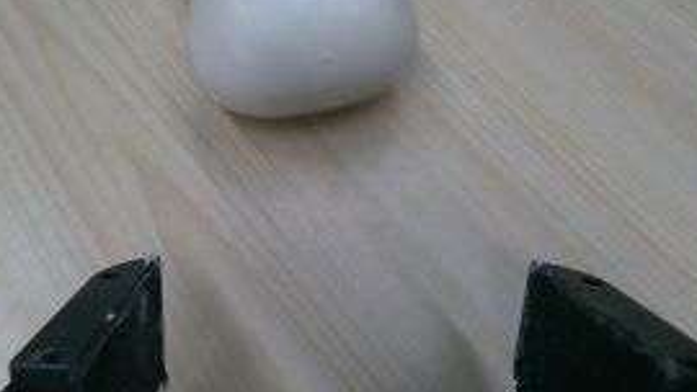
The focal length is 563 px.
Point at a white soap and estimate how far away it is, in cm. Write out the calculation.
Position in the image: (300, 27)
Opposite edges: (189, 30), (416, 30)
Span in pixels = 416 - 189 = 227 px
True span ≈ 5.0 cm
Depth = focal length × true span / span in pixels = 563 × 5.0 / 227 = 12.4 cm
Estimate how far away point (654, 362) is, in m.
0.066
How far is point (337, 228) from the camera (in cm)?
13.2
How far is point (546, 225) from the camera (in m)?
0.134
